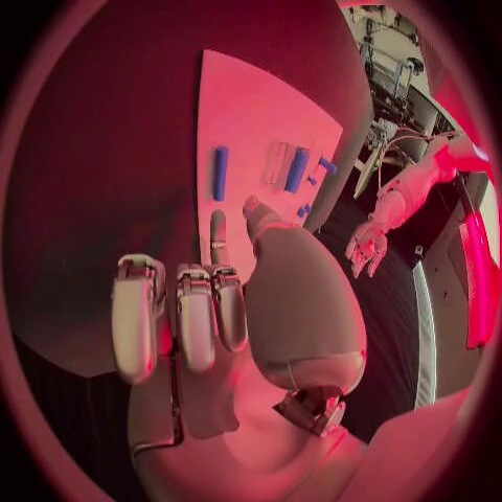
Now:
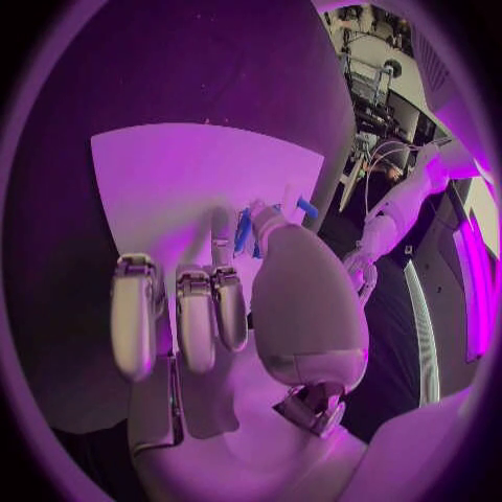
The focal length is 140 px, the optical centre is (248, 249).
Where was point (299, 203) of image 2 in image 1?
[321, 161]
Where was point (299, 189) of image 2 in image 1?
[321, 148]
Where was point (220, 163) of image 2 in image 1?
[271, 100]
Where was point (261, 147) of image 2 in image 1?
[298, 100]
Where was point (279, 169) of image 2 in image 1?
[308, 123]
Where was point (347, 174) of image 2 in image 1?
[363, 160]
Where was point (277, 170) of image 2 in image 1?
[306, 123]
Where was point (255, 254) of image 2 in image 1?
[287, 185]
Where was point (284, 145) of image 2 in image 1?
[313, 105]
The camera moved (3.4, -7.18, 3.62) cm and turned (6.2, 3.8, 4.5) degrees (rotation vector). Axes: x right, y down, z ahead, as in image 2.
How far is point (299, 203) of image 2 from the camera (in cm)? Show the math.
Match in image 1: (321, 161)
Lens distortion: too large to triangulate
Depth: about 26.5 cm
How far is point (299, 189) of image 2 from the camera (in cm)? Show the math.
Match in image 1: (321, 148)
Lens distortion: too large to triangulate
Depth: about 26.5 cm
